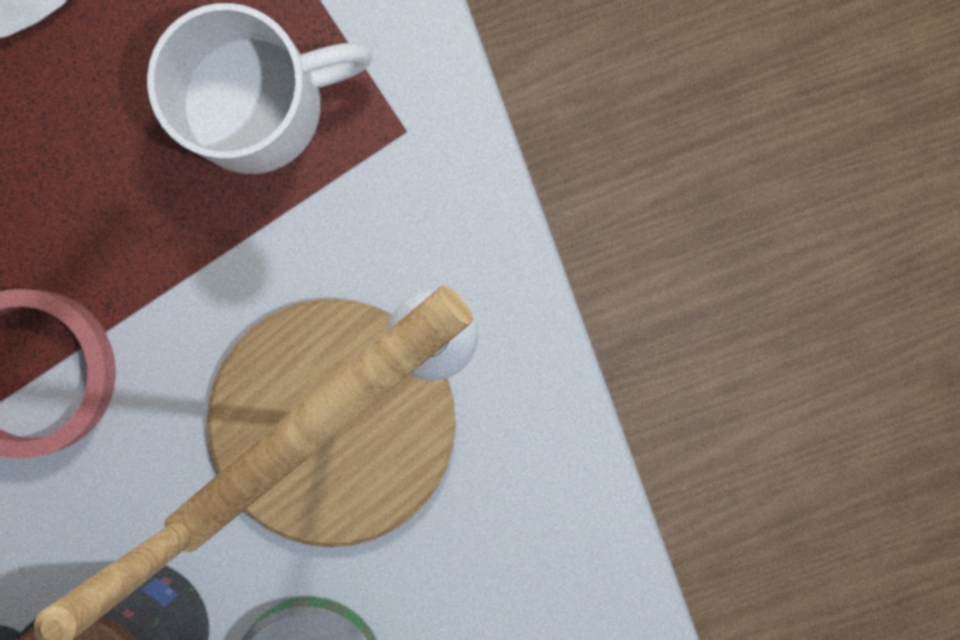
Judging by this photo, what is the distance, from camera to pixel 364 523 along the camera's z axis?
77.2cm

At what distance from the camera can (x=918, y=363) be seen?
1.406 metres

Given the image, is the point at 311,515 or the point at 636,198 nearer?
the point at 311,515

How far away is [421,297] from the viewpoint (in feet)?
1.527

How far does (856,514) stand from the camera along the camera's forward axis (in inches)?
55.39

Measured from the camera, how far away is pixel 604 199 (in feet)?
4.610

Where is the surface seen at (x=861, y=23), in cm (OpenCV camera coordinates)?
(39.4, -30.6, 140.4)

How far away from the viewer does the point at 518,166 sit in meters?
0.785

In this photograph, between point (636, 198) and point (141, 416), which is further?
point (636, 198)

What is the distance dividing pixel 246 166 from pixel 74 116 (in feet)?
0.383

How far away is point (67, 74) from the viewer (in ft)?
2.574

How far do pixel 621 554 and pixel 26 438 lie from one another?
0.348m

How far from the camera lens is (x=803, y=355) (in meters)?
1.406

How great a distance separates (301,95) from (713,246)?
775 millimetres

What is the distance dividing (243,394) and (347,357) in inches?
2.47

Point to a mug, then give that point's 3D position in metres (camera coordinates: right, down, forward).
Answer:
(242, 86), at (-0.136, -0.134, 0.780)

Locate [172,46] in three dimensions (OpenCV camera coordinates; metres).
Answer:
(-0.162, -0.144, 0.718)
